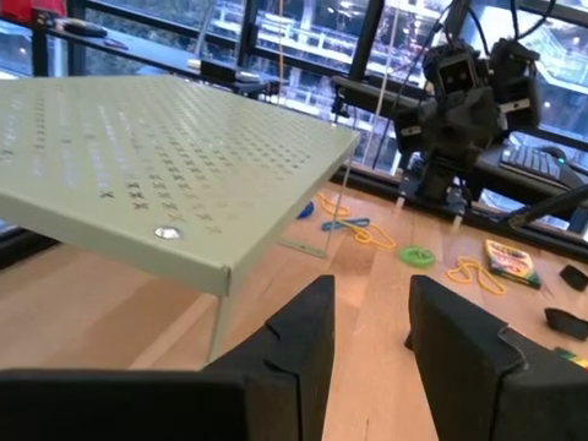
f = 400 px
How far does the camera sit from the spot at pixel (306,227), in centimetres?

54.4 centimetres or so.

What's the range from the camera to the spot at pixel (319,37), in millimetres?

Roughly 3245 millimetres.

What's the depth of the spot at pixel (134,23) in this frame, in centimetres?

Its depth is about 351.0 centimetres.

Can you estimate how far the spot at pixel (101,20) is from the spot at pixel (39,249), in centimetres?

Roughly 393.6 centimetres in a straight line.

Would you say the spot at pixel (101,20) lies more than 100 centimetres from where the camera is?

yes

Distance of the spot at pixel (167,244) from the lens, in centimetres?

Its depth is about 14.4 centimetres.

